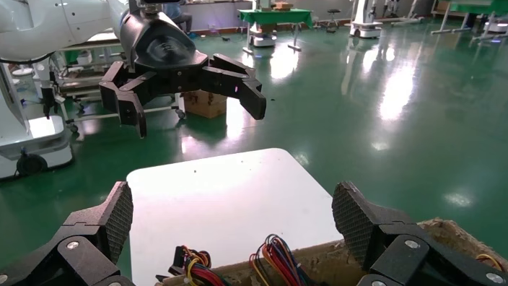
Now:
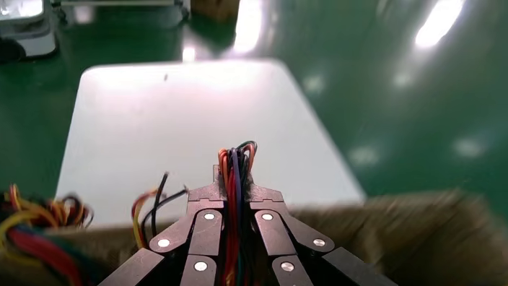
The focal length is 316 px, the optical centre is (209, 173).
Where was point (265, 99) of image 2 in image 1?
[277, 178]
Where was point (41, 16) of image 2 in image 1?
[62, 133]
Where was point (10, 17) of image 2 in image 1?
[35, 137]
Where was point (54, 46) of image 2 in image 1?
[71, 156]
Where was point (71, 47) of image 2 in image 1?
[84, 155]
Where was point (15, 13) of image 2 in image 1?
[40, 133]
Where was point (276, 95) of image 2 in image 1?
[286, 174]
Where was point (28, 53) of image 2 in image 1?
[49, 165]
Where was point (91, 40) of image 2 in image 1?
[102, 147]
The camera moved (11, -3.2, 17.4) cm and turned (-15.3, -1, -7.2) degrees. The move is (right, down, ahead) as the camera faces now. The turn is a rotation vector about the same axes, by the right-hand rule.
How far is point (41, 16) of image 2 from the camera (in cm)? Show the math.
Same point in image 1: (62, 133)
Lens distortion: small
Corrected for the turn = (62, 133) rotated by (15.3, 1, 7.2) degrees = (69, 23)
Parallax in x = 69 - 41 = 28 px
Pixels from centre = 69 - 209 = -140 px
Depth = (focal length * move right - pixels from centre * move ahead) / parallax = (316 * 11 - (-140) * 17.4) / 28 = (3476 - (-2436)) / 28 = 5912 / 28 = 211.1 cm
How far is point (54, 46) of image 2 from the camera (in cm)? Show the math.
Same point in image 1: (71, 156)
Lens distortion: small
Corrected for the turn = (71, 156) rotated by (15.3, 1, 7.2) degrees = (78, 50)
Parallax in x = 78 - 54 = 24 px
Pixels from centre = 78 - 209 = -131 px
Depth = (focal length * move right - pixels from centre * move ahead) / parallax = (316 * 11 - (-131) * 17.4) / 24 = (3476 - (-2279.4)) / 24 = 5755.4 / 24 = 239.8 cm
